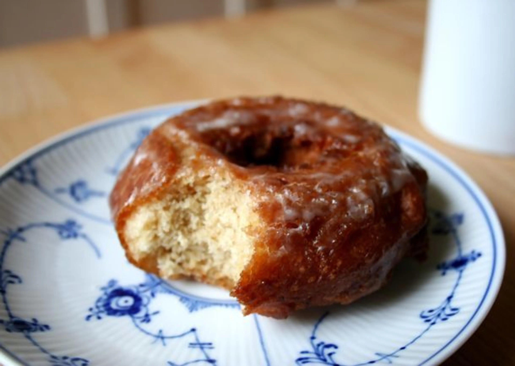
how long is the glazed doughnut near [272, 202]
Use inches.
3.5 in
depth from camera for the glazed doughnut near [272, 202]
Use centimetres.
23.2 cm
